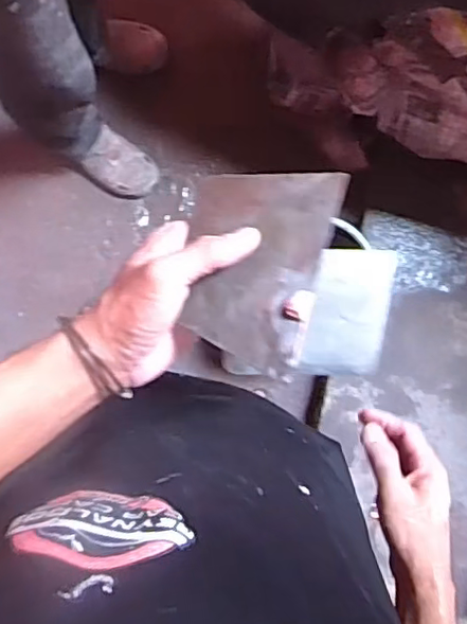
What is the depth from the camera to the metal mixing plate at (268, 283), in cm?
43.6
